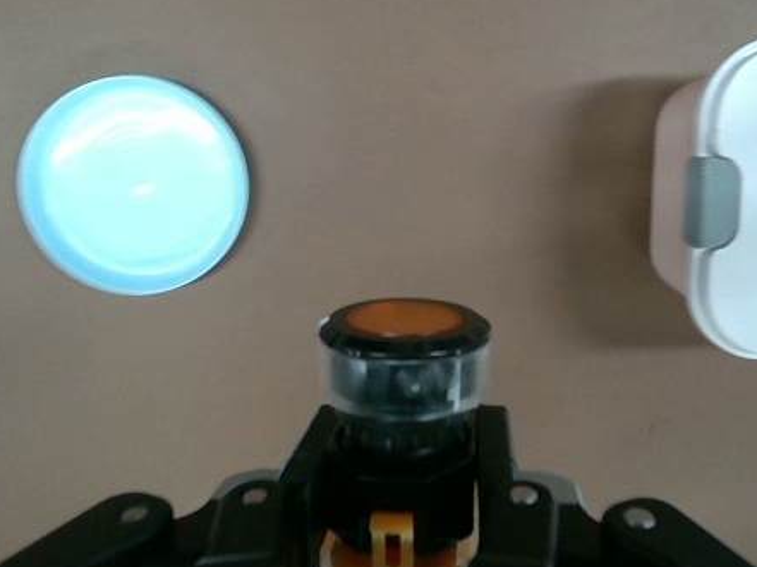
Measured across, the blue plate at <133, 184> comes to 191 mm.
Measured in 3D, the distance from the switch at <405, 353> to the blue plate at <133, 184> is 516 mm.
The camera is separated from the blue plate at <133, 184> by 572 mm.
